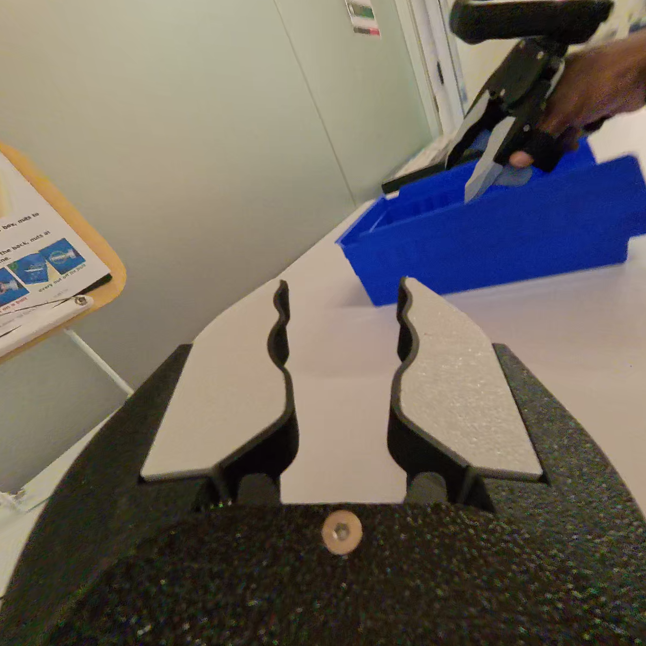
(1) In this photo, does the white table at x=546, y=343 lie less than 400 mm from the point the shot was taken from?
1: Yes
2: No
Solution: 1
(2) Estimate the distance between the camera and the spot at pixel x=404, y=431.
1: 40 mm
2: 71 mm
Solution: 2
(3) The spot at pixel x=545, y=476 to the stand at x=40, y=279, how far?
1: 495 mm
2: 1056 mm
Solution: 1
